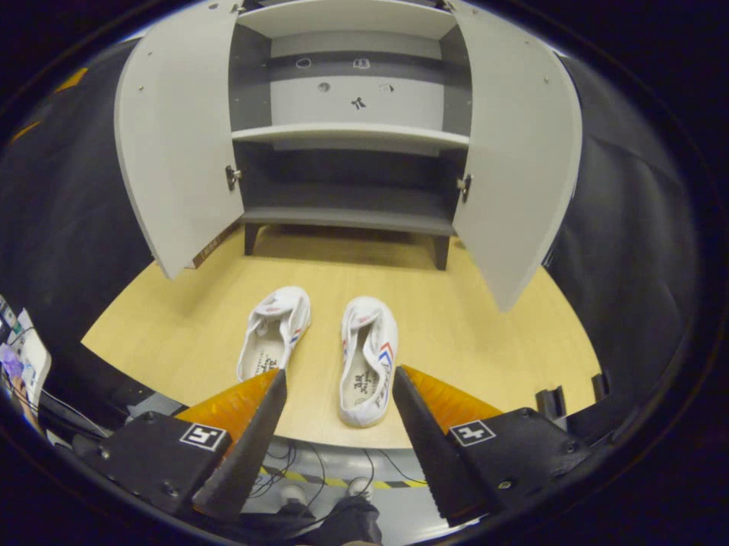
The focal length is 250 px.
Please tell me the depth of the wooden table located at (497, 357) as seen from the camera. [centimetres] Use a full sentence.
The z-distance from the camera to the wooden table located at (497, 357) is 36.4 cm.
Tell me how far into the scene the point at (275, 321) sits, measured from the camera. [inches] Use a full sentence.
Measured from the camera, the point at (275, 321) is 14.2 in away.
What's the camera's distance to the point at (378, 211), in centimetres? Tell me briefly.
The depth of the point at (378, 211) is 52.9 cm.
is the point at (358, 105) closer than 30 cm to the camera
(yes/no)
no
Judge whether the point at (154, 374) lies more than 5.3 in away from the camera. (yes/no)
yes
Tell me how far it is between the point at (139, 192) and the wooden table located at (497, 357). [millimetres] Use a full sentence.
The wooden table located at (497, 357) lies at a distance from the point at (139, 192) of about 628 mm.
